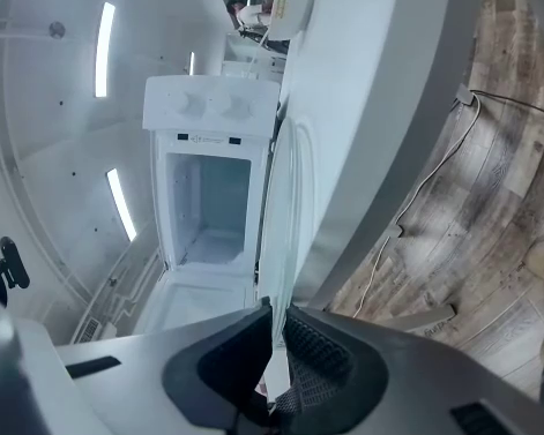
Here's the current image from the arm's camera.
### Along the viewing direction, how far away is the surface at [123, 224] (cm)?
235.3 centimetres

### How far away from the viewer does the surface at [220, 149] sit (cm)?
31.9 centimetres

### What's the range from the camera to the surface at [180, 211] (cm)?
47.2 centimetres

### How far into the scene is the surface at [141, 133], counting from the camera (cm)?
332.0 centimetres

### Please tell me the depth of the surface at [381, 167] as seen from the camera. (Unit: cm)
6.4 centimetres

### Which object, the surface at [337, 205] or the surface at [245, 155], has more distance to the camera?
the surface at [245, 155]

